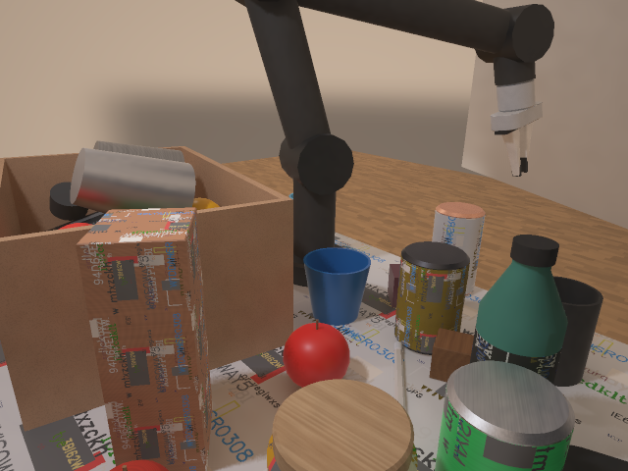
> how far between the can located at <430, 293> and the cup located at <130, 182>
34.2 centimetres
> Depth estimate for the cap located at <64, 204>, please.
58.5 centimetres
> Which object, the box located at <150, 334> or the cup located at <130, 182>, has more distance to the camera?
The cup
